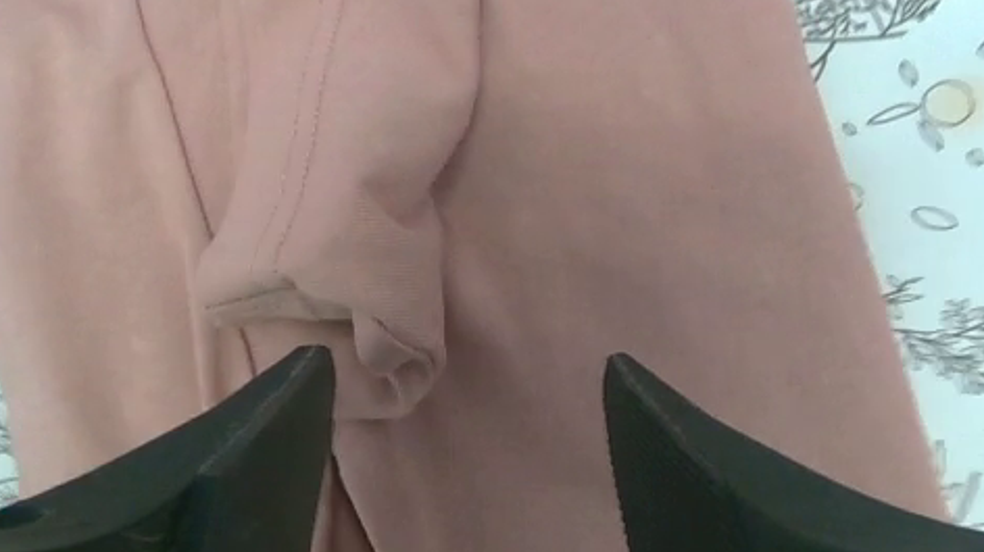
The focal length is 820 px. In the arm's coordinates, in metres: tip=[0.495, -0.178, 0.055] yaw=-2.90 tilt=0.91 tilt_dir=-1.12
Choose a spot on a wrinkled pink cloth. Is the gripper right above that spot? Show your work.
Wrinkled pink cloth: pixel (405, 67)
Going straight down, the gripper lands at: (501, 354)
Offset right in the image ≈ -0.018 m
Offset up in the image ≈ 0.062 m
Image right, in the arm's axes = (cos(yaw), sin(yaw)) = (cos(-2.90), sin(-2.90)) = (-0.971, -0.239)
Image up, in the arm's axes = (-sin(yaw), cos(yaw)) = (0.239, -0.971)
Move = offset right * image right + offset up * image up = -0.018 * (-0.971, -0.239) + 0.062 * (0.239, -0.971) = (0.032, -0.056) m
New position = tip + move = (0.495, -0.178) + (0.032, -0.056) = (0.527, -0.234) m
Distance to move = sqrt(0.032^2 + (-0.056)^2) = 0.064 m
Lined up (within 0.02 m)? 0.064 >= 0.02, so no
